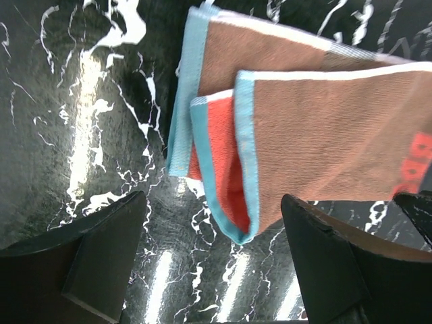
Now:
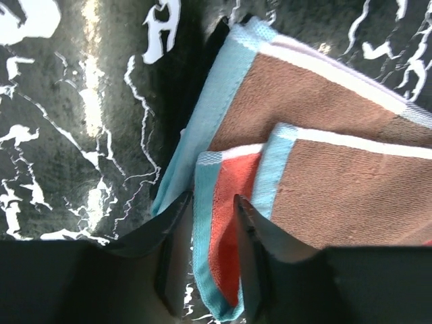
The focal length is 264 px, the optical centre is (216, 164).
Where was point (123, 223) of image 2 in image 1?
[156, 189]
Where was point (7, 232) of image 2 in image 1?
[67, 191]
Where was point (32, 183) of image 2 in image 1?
[98, 146]
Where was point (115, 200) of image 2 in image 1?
[153, 167]
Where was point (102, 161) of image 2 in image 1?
[150, 132]
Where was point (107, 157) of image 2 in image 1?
[154, 129]
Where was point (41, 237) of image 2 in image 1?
[90, 199]
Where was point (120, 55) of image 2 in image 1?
[175, 57]
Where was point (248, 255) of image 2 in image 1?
on the gripper
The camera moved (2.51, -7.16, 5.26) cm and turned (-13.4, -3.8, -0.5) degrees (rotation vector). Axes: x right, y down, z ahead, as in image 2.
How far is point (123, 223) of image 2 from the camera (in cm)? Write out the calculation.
In image 1: (156, 189)
Lens distortion: small
Corrected for the turn = (156, 189) rotated by (13.4, 3.8, 0.5) degrees = (174, 127)
Disparity in y = 127 - 223 = -96 px
Pixels from centre = 127 - 164 = -37 px
Depth = (focal length × move down - pixels from centre × move ahead) / disparity = (264 × (-7.16) - (-37) × 5.26) / (-96) = (-1890.24 - (-194.62)) / (-96) = -1695.62 / (-96) = 17.7 cm
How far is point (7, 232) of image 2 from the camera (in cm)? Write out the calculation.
In image 1: (67, 191)
Lens distortion: small
Corrected for the turn = (67, 191) rotated by (13.4, 3.8, 0.5) degrees = (89, 128)
Disparity in y = 128 - 232 = -104 px
Pixels from centre = 128 - 164 = -36 px
Depth = (focal length × move down - pixels from centre × move ahead) / disparity = (264 × (-7.16) - (-36) × 5.26) / (-104) = (-1890.24 - (-189.36)) / (-104) = -1700.88 / (-104) = 16.4 cm
